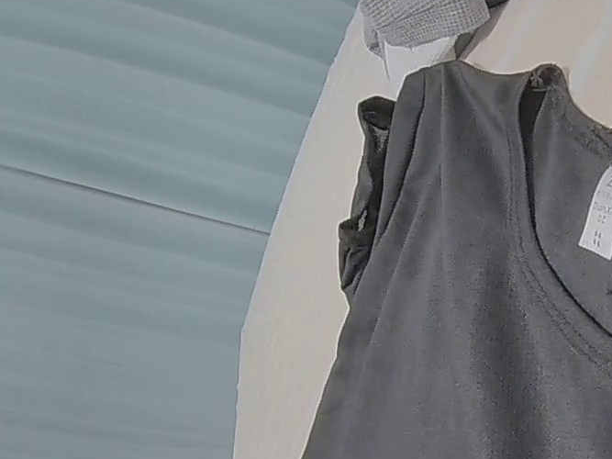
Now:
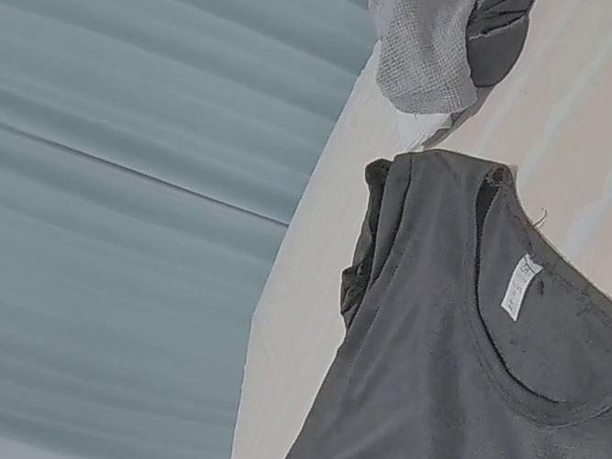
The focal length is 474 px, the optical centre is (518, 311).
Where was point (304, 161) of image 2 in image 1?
[285, 164]
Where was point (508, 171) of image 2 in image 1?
[558, 71]
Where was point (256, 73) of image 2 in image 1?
[226, 75]
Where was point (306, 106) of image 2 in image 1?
[282, 105]
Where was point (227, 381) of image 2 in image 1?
[226, 403]
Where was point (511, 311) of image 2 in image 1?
[600, 247]
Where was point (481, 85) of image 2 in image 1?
[492, 2]
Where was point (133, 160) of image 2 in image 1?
[106, 179]
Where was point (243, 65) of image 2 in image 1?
[212, 68]
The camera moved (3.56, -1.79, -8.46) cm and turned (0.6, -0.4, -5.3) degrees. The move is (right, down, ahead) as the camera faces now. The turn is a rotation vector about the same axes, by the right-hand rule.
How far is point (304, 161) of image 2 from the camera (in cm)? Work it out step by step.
Match in image 1: (285, 164)
Lens distortion: too large to triangulate
Depth ≈ 149.4 cm
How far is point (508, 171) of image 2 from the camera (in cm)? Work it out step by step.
Match in image 1: (558, 71)
Lens distortion: too large to triangulate
Depth ≈ 29.0 cm
